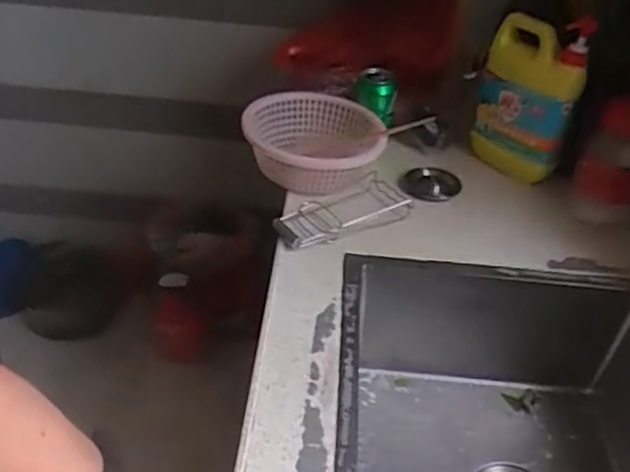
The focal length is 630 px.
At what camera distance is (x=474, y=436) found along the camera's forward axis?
2.683 feet

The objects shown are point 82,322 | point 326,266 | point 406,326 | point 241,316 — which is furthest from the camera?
point 82,322

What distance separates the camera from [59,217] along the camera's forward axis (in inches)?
68.22

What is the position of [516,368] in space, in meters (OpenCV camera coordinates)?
(0.278, 0.183, 0.872)

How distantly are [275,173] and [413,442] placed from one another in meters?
0.396

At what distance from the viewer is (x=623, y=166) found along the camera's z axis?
842 mm

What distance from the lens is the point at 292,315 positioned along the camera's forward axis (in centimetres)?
71.0

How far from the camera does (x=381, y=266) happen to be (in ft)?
2.609

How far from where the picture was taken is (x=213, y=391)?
1627 millimetres

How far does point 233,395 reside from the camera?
5.288 feet

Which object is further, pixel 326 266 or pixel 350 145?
pixel 350 145

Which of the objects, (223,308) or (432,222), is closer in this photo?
(432,222)

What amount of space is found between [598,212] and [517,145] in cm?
14.4

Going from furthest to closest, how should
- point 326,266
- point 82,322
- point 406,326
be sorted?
point 82,322
point 406,326
point 326,266

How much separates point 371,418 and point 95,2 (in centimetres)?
96.9

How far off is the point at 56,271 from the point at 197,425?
22.78 inches

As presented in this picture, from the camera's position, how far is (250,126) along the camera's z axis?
2.802 feet

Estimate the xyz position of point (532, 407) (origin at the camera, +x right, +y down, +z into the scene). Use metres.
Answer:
(0.299, 0.236, 0.872)

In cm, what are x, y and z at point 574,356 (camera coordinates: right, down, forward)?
(34.5, 16.1, 84.2)

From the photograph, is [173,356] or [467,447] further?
[173,356]

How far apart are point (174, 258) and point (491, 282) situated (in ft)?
2.789

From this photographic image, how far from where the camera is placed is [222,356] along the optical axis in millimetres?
1610

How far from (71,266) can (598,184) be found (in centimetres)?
138.3
